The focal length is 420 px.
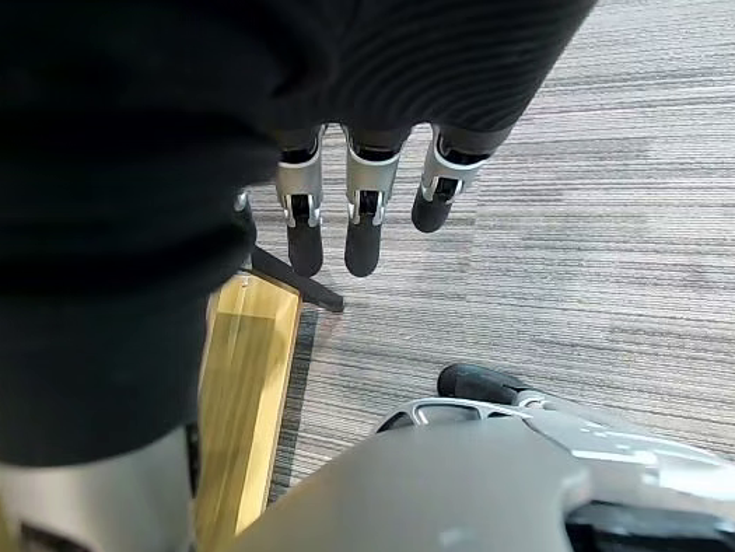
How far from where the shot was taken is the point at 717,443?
0.46 meters

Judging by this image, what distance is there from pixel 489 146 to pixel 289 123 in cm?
7.0

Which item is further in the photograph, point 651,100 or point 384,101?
point 651,100

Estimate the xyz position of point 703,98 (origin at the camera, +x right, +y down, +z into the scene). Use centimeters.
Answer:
(40.6, -21.5, 53.2)

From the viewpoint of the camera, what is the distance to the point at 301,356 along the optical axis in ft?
2.05

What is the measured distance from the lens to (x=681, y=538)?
0.296 ft

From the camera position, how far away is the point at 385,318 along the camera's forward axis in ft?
1.96

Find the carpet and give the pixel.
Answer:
[606, 208]

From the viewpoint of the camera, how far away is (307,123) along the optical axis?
7.3cm

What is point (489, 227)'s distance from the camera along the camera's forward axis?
0.58m

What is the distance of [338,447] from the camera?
581 millimetres

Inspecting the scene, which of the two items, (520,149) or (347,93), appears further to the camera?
(520,149)

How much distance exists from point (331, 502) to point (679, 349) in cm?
53.7

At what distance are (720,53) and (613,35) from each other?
124mm

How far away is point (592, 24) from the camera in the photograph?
594 mm

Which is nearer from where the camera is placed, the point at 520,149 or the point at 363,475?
the point at 363,475

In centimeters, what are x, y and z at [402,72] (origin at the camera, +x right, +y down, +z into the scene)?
(0.5, -3.1, 6.5)
